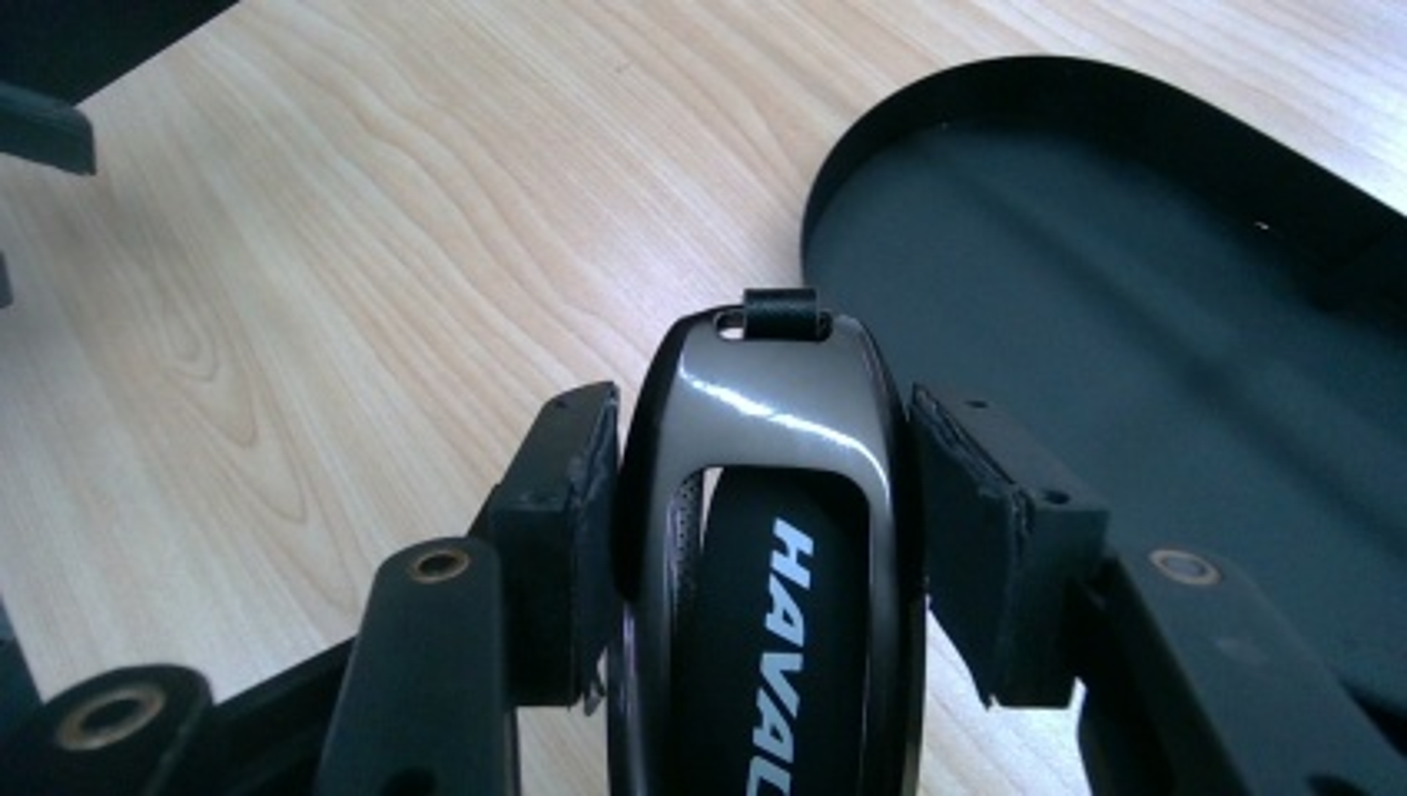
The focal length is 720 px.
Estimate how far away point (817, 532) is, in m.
0.085
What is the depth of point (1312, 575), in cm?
21.0
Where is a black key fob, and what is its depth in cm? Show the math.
Position in the image: (764, 542)
Edge pixels: (617, 545), (919, 541)
Size in pixels = sqrt((919 - 617)**2 + (545 - 541)**2) = 302 px
Real size ~ 3.7 cm
Distance from the camera = focal length * real size / size in pixels = 720 * 3.7 / 302 = 8.8 cm
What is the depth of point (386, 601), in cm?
6.2
